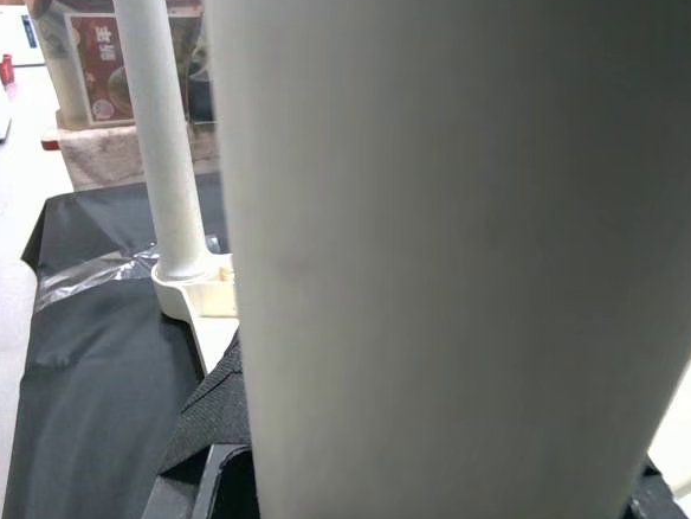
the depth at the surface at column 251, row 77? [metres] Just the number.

0.06

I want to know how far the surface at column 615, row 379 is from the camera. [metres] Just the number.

0.06

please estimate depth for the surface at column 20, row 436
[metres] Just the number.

0.25

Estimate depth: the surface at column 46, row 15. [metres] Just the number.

0.77

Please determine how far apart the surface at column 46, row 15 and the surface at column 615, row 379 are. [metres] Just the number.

0.97

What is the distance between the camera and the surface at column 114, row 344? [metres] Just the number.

0.31

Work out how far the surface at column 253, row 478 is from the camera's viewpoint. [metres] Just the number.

0.07

